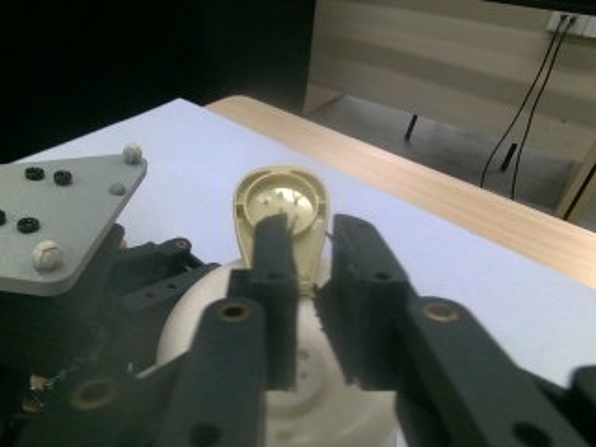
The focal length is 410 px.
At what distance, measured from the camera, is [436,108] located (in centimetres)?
141.9

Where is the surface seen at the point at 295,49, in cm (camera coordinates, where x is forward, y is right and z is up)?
(119.5, -0.9, 51.5)

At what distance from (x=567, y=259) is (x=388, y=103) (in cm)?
126.3

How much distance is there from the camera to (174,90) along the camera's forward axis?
2.982 ft

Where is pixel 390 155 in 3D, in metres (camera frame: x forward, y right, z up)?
(0.471, 0.105, 0.078)

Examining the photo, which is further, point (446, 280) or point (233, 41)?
point (233, 41)

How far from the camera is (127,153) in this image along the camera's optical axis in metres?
0.119

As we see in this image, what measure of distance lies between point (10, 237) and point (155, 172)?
0.329 metres

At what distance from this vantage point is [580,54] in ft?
3.671

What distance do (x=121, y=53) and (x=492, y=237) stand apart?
29.59 inches

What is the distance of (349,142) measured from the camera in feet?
1.614

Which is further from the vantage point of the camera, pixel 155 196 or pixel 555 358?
pixel 155 196

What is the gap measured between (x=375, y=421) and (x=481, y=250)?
258 millimetres

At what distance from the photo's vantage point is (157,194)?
369 millimetres

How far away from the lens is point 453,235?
0.334 meters

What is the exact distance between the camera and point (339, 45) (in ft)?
4.965

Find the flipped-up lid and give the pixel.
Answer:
(282, 198)

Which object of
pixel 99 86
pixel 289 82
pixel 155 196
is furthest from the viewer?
pixel 289 82
